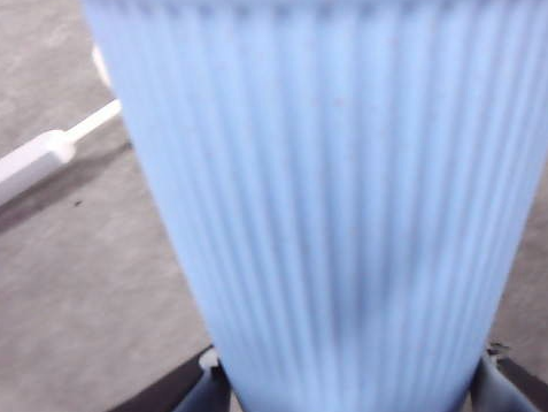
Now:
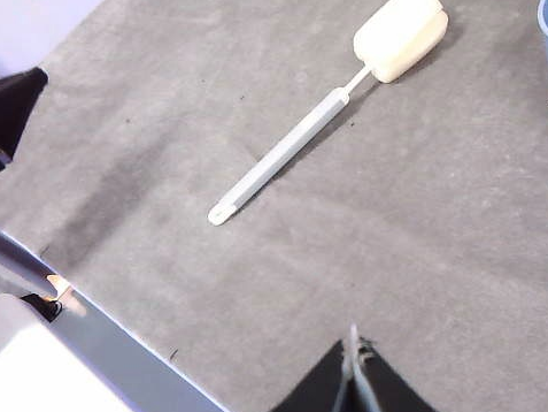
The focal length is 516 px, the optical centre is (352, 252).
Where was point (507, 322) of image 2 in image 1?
out of view
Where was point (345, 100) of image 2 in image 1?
[63, 155]
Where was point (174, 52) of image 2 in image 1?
out of view
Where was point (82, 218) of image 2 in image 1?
out of view
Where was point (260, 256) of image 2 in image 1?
out of view
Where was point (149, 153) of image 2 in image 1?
out of view
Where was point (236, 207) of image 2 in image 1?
out of view
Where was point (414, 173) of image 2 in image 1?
[188, 317]
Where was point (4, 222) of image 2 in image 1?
out of view
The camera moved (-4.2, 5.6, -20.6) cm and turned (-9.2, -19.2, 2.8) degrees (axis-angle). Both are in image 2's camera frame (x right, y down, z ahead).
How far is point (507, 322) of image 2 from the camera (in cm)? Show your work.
In image 1: out of view, so can't triangulate
Depth ≈ 32.4 cm
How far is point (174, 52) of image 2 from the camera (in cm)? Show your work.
In image 1: out of view, so can't triangulate
Depth ≈ 62.5 cm
